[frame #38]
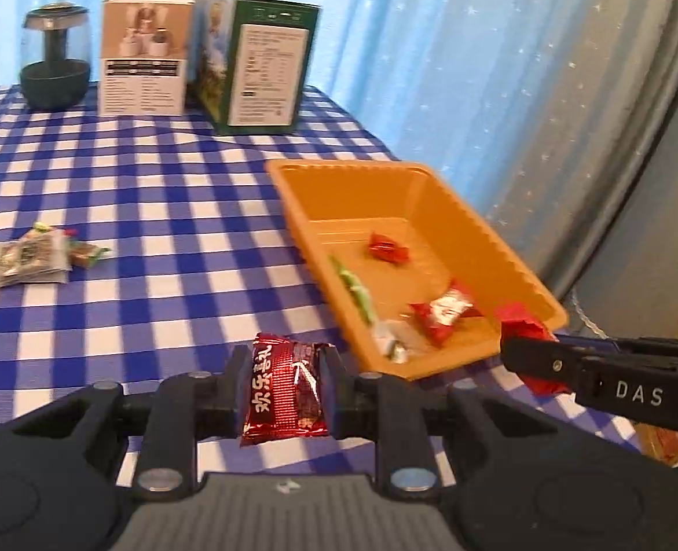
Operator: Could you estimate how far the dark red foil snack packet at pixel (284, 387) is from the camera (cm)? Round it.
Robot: 14 cm.
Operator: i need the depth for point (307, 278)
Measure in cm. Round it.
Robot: 42 cm.
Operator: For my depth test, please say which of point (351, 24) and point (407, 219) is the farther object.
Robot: Point (351, 24).
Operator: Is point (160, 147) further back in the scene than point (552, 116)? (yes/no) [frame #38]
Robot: No.
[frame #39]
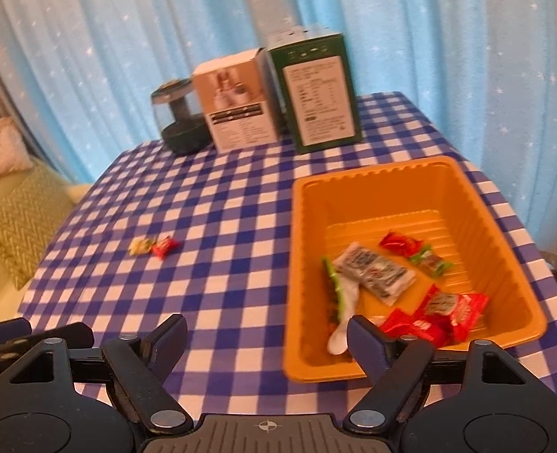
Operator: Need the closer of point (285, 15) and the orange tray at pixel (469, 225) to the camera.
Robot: The orange tray at pixel (469, 225).
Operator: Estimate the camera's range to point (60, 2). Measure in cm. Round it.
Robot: 82 cm.
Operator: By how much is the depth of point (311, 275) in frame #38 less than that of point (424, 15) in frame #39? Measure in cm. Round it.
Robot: 27 cm.
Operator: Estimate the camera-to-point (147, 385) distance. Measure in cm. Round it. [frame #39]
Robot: 7 cm.
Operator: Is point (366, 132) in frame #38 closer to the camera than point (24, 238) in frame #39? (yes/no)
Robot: Yes.
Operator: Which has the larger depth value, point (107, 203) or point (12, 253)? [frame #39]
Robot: Point (12, 253).
